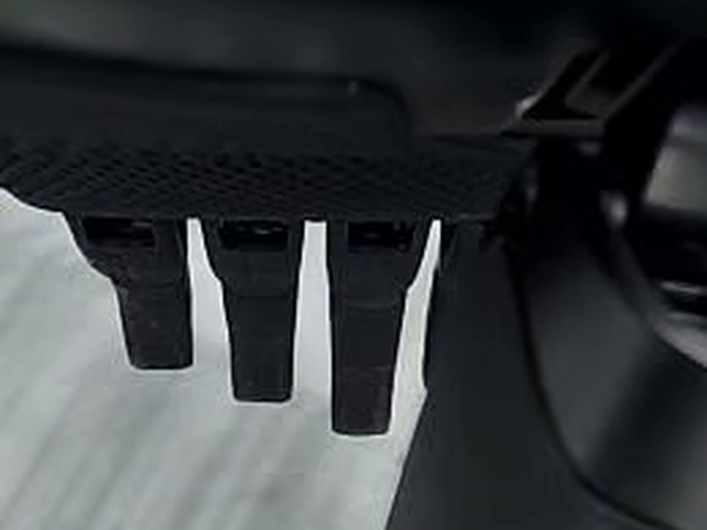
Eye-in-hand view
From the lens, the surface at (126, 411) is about fifty-nine centimetres away.
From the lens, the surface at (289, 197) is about eight centimetres away.
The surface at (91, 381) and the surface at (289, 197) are fifty-five centimetres apart.
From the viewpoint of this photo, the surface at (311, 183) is eight centimetres away.
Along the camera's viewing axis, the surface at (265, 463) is sixty centimetres out.
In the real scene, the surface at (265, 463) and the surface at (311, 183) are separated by fifty-five centimetres, point to point.
